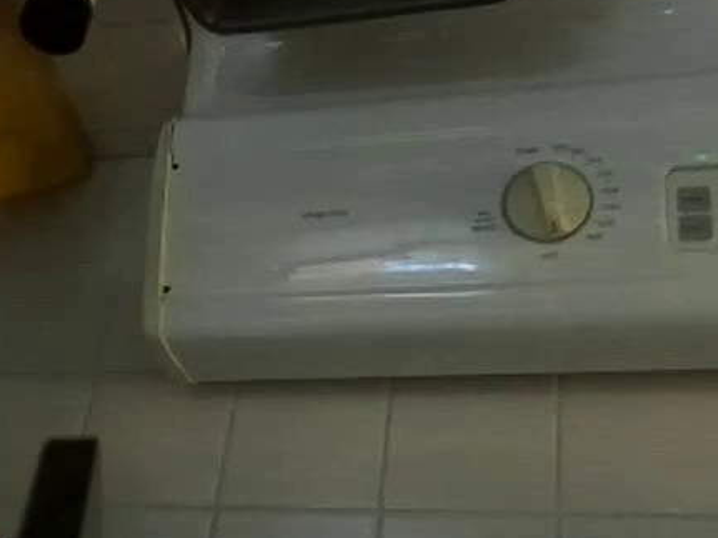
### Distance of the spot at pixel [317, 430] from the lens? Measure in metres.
0.842 m

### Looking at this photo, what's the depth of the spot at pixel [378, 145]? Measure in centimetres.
82.7 cm

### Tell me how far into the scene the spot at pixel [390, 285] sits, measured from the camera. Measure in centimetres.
79.0 cm

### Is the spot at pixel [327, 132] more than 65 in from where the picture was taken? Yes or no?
no

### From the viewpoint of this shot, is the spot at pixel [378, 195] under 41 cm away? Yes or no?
no

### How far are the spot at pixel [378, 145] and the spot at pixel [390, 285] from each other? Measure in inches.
4.0 in

